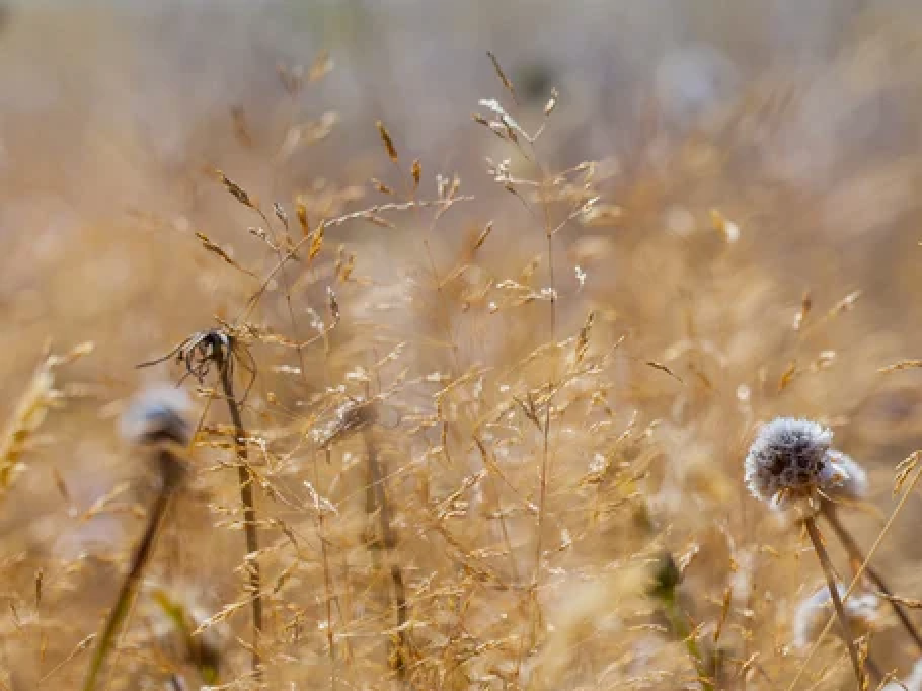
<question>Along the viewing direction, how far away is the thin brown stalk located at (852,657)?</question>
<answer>about 13.7 inches</answer>
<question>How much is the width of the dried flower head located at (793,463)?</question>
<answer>about 0.8 inches</answer>
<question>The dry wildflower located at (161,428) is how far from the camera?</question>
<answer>about 17.4 inches</answer>
